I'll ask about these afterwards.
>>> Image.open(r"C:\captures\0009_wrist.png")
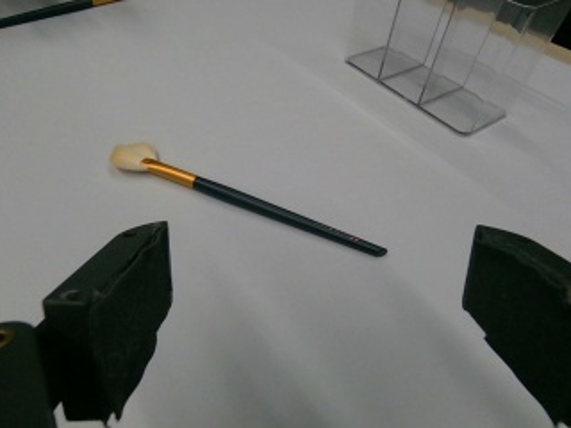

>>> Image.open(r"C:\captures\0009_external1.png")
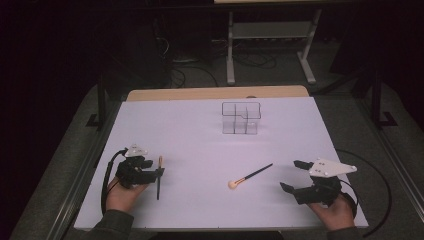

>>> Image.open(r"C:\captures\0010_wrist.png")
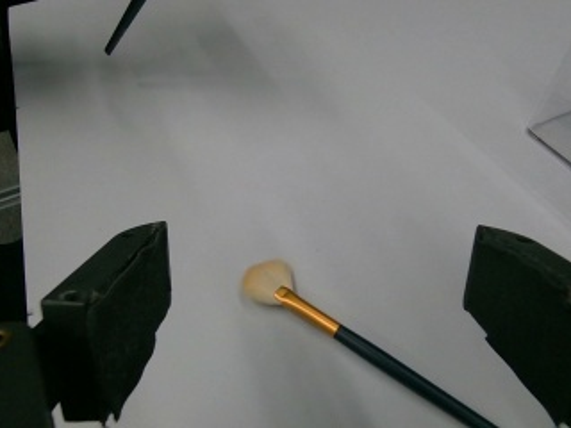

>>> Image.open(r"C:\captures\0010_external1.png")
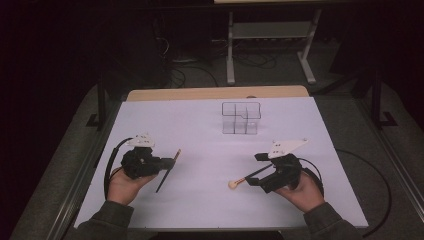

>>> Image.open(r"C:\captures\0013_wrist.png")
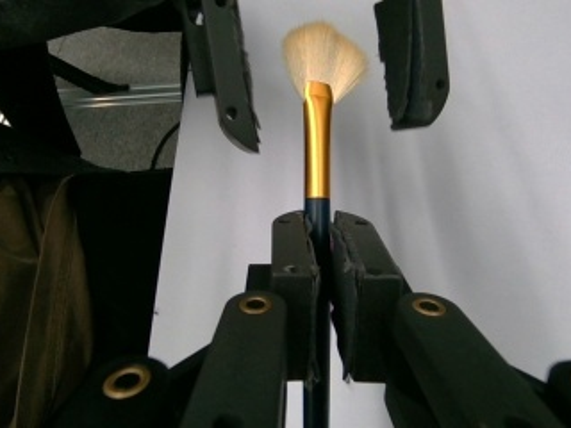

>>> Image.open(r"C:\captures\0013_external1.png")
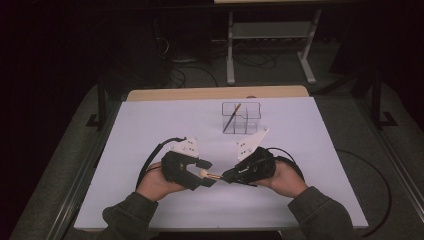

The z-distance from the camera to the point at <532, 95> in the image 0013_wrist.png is 284 millimetres.
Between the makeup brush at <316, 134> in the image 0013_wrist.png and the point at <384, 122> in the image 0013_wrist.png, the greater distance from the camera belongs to the point at <384, 122> in the image 0013_wrist.png.
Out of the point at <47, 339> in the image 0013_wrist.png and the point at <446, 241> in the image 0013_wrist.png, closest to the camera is the point at <446, 241> in the image 0013_wrist.png.
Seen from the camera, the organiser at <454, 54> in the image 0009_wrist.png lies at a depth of 250 millimetres.
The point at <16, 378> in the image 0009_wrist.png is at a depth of 51 millimetres.
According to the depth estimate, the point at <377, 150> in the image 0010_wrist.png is 258 millimetres from the camera.
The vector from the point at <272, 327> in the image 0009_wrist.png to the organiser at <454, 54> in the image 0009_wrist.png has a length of 207 millimetres.
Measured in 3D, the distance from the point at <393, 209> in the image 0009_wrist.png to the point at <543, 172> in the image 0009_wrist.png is 112 millimetres.
